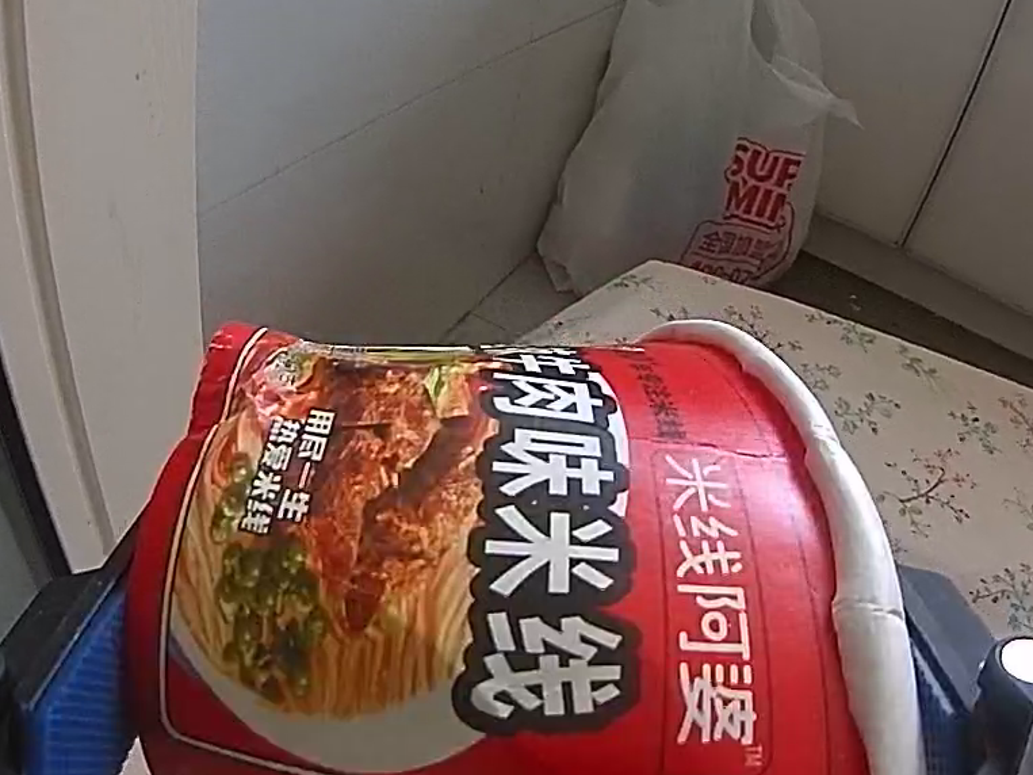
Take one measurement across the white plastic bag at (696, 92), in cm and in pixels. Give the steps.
True size: about 24.0 cm
Edge pixels: (608, 60), (824, 139)
Apparent size = sqrt((824 - 608)^2 + (139 - 60)^2) = 230 px
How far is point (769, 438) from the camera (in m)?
0.094
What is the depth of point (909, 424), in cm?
44.7
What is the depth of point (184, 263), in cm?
24.3
